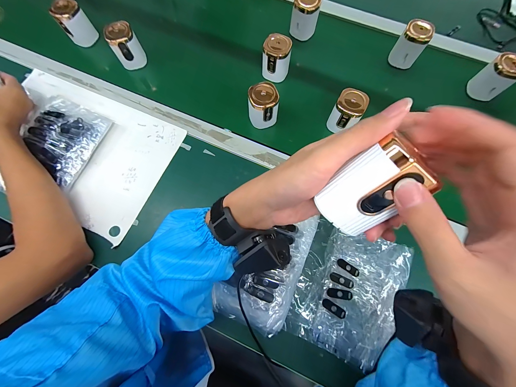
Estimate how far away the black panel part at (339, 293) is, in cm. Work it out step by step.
Edge pixels: (326, 292), (352, 296)
Actual size ≈ 4.4 cm
Apparent size = √((352 - 326)² + (296 - 292)²) = 26 px
Focal length ≈ 230 px
Depth = focal length × actual size / apparent size = 230 × 4.4 / 26 = 38.9 cm
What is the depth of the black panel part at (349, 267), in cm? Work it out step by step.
Edge pixels: (337, 260), (358, 275)
Actual size ≈ 4.5 cm
Apparent size = √((358 - 337)² + (275 - 260)²) = 26 px
Depth = focal length × actual size / apparent size = 230 × 4.5 / 26 = 39.8 cm
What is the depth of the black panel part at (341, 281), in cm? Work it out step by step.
Edge pixels: (329, 275), (353, 285)
Actual size ≈ 4.4 cm
Apparent size = √((353 - 329)² + (285 - 275)²) = 26 px
Depth = focal length × actual size / apparent size = 230 × 4.4 / 26 = 38.9 cm
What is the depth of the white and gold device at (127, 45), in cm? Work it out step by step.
Edge pixels: (111, 22), (138, 69)
Actual size ≈ 11.7 cm
Apparent size = √((138 - 111)² + (69 - 22)²) = 54 px
Depth = focal length × actual size / apparent size = 230 × 11.7 / 54 = 49.8 cm
